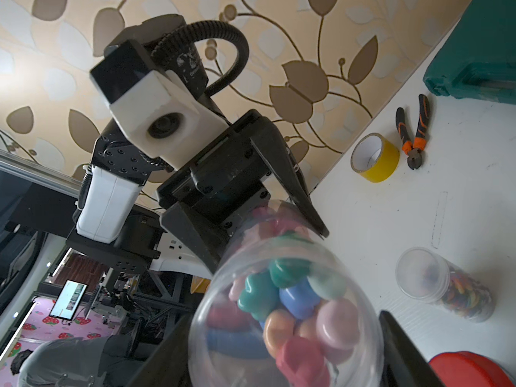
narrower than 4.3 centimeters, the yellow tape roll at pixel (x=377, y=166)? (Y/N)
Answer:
N
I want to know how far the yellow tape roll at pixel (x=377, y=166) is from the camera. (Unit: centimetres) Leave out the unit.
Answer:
52.5
